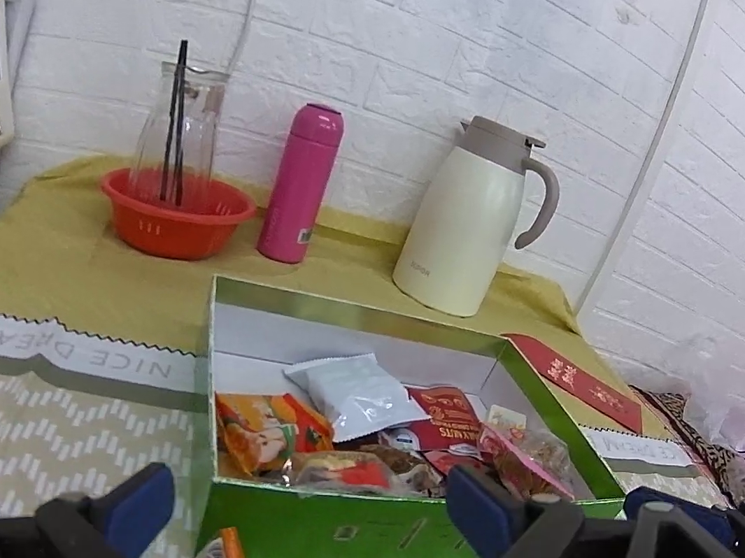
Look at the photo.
Question: Flicking between left and right images of a stereo camera here, which would appear to jump more: the red nut packet at x=448, y=425 or the cream thermal jug?
Answer: the red nut packet

Question: To tow the red plastic basket at x=179, y=223 further from the centre of the photo, which side of it should the rope be tied to, left or right?
Answer: left

Question: In the OpenGL convention, where the camera looks down the negative z axis, which object has a z value nearer to zero, the red nut packet at x=448, y=425 or the cream thermal jug?
Answer: the red nut packet

Question: Turn the image a quarter turn anticlockwise: which of the cream thermal jug or the orange packet at x=271, y=429 is then nearer the left-hand edge?
Answer: the cream thermal jug

Question: Starting at the camera, which would the arm touch after the shorter straight move, the orange packet at x=271, y=429 or the pink flask?
Answer: the orange packet

Question: Which of the pink flask or the red nut packet at x=448, y=425 could be slid right, as the camera sees it, without getting any closer to the other?
Answer: the red nut packet

